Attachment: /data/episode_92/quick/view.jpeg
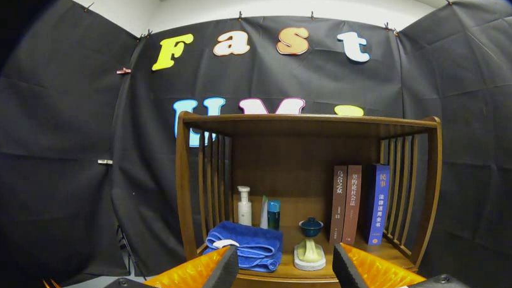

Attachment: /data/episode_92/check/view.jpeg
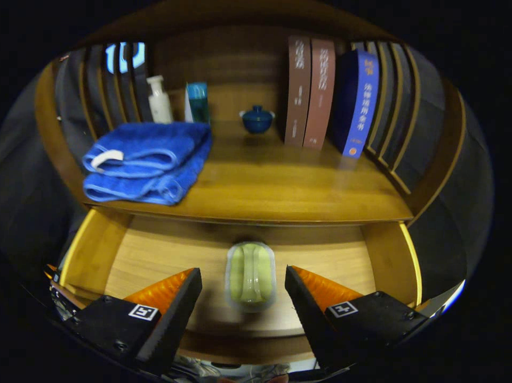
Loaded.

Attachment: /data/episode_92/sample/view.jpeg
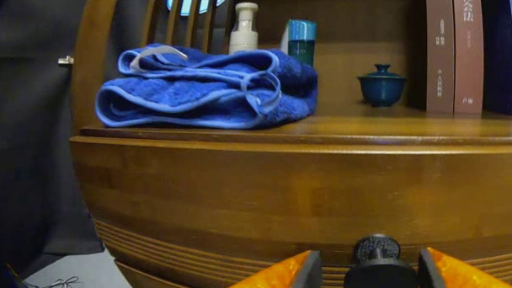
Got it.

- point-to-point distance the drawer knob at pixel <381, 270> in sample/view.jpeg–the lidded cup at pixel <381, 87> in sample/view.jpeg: 295 mm
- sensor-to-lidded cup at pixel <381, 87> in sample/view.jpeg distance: 333 mm
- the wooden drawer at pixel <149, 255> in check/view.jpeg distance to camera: 240 mm
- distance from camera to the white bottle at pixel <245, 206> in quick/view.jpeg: 590 mm
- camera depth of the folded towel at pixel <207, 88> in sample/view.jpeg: 191 mm
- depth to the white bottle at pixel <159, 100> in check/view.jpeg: 268 mm
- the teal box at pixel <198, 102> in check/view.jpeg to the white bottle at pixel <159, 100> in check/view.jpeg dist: 86 mm
